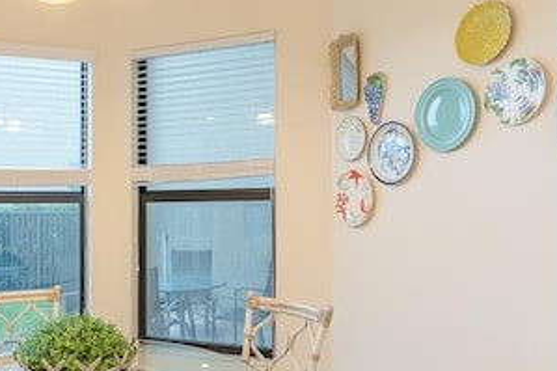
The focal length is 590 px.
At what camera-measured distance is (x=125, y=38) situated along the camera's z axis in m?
3.46

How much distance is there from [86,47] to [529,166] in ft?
7.83

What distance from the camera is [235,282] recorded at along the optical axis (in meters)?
3.43

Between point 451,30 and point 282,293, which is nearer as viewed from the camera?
point 451,30

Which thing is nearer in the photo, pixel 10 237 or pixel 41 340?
pixel 41 340

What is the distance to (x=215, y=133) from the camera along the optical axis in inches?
136

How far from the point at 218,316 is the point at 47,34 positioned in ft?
6.32

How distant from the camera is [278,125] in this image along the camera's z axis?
3.30 metres

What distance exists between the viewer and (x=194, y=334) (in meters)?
3.49

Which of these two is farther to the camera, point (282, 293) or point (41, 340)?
point (282, 293)

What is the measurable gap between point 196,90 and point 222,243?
905 mm

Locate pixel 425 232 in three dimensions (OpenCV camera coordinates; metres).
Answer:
(0.60, 0.20, 2.68)

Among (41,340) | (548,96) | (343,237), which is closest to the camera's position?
(41,340)

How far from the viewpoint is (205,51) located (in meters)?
3.46

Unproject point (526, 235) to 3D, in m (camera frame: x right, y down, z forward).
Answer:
(0.83, 0.18, 2.29)

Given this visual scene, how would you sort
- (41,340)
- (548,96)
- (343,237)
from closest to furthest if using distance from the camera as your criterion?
1. (41,340)
2. (548,96)
3. (343,237)

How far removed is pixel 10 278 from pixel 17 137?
0.84 m

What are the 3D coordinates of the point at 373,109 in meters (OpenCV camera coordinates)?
(0.42, -0.35, 2.97)

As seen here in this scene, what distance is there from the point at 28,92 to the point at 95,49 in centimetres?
47

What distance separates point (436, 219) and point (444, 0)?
887 mm

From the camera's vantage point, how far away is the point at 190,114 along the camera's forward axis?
3493 mm

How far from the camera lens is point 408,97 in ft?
9.23

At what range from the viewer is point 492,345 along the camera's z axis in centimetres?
238
